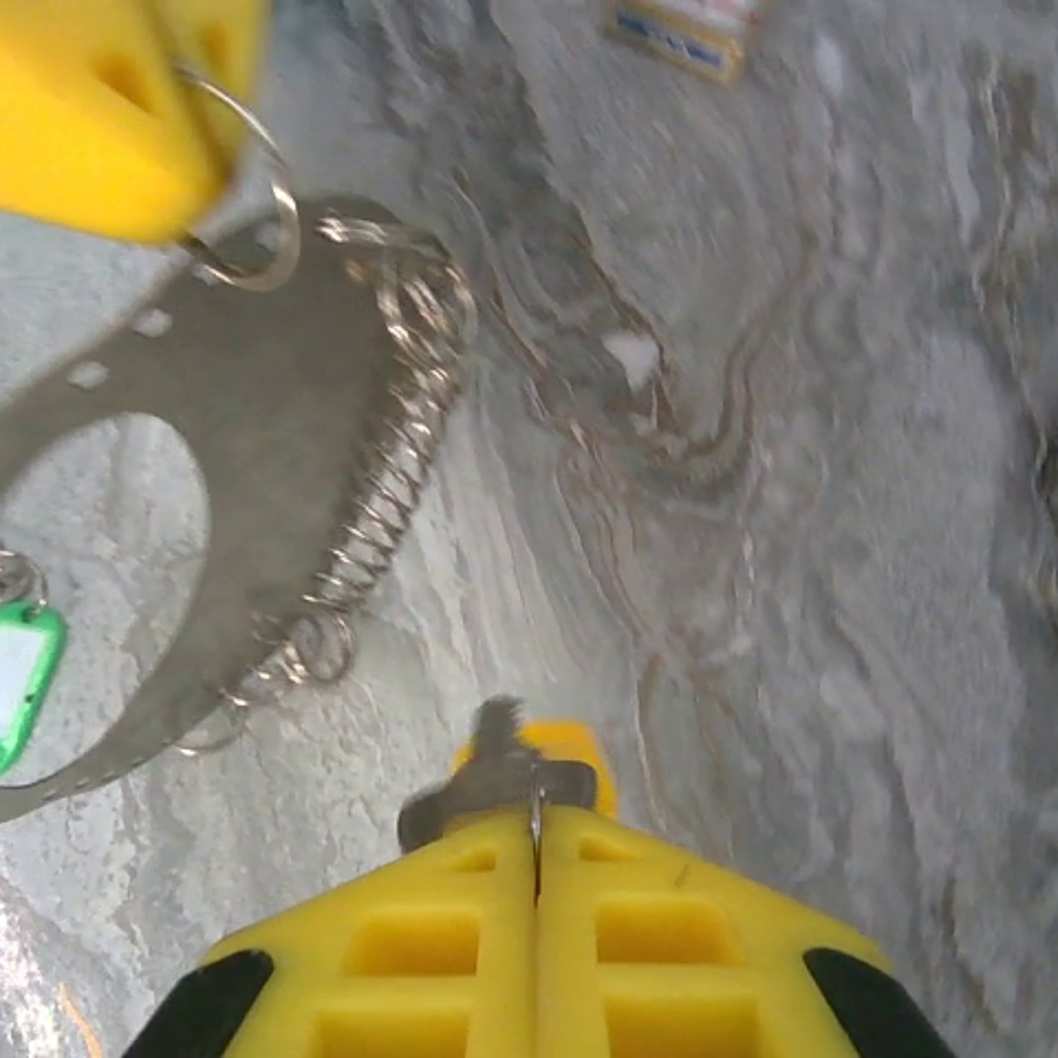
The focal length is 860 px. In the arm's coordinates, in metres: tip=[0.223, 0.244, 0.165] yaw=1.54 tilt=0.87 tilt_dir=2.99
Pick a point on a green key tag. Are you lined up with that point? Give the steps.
Green key tag: pixel (7, 671)
Going straight down, the gripper lands at: (463, 891)
Gap right in the image ≈ -0.125 m
Gap up in the image ≈ 0.056 m
Image right, in the arm's axes = (cos(yaw), sin(yaw)) = (cos(1.54), sin(1.54)) = (0.031, 1.000)
Image up, in the arm's axes = (-sin(yaw), cos(yaw)) = (-1.000, 0.031)
Move = gap right × image right + gap up × image up = -0.125 × (0.031, 1.000) + 0.056 × (-1.000, 0.031) = (-0.060, -0.123) m
Goal = tip + move = (0.223, 0.244) + (-0.060, -0.123) = (0.163, 0.121) m
Distance to move = √((-0.060)² + (-0.123)²) = 0.137 m
Lined up (within 0.02 m)? 0.137 ≥ 0.02, so no
